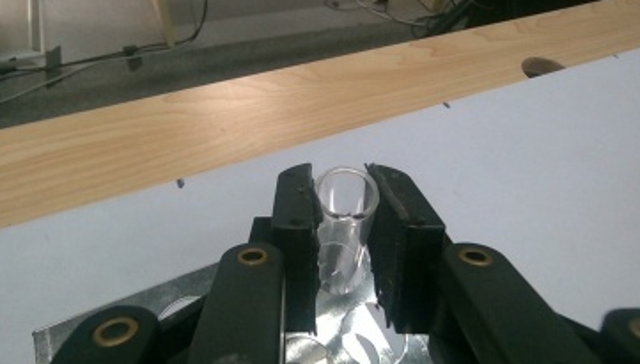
nearer the camera, the surface at column 107, row 203 or the surface at column 213, row 31 = The surface at column 107, row 203
farther one between the surface at column 82, row 315 and the surface at column 305, row 38 = The surface at column 305, row 38
the surface at column 217, row 141 distance from lens = 10.8 inches
depth reading for the surface at column 132, row 75 = 50.9 inches
sensor-to-surface at column 263, row 144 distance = 10.9 inches
the surface at column 107, row 203 / the surface at column 217, row 141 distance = 3.5 inches
